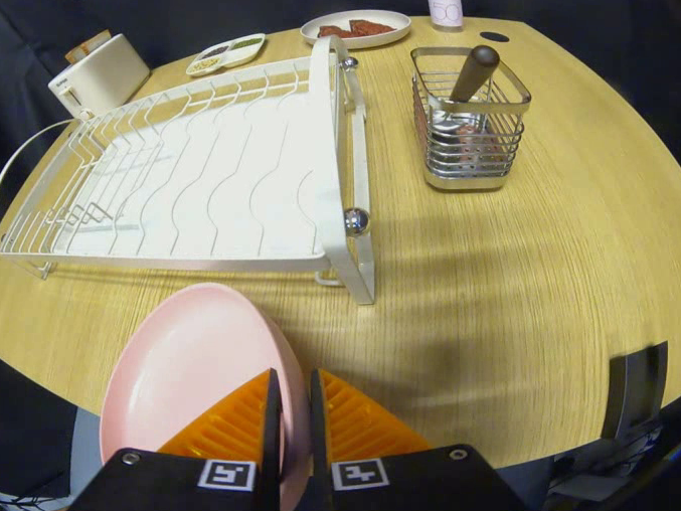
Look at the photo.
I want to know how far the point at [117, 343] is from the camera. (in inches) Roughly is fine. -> 9 inches.
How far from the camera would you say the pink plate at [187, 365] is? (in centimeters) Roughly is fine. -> 19 centimeters.
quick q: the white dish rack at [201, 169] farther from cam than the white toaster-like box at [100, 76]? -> No.
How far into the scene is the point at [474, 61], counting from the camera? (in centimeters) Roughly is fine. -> 10 centimeters.
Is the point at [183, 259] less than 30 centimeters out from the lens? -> Yes.
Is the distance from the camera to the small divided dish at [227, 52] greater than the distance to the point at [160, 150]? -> Yes.
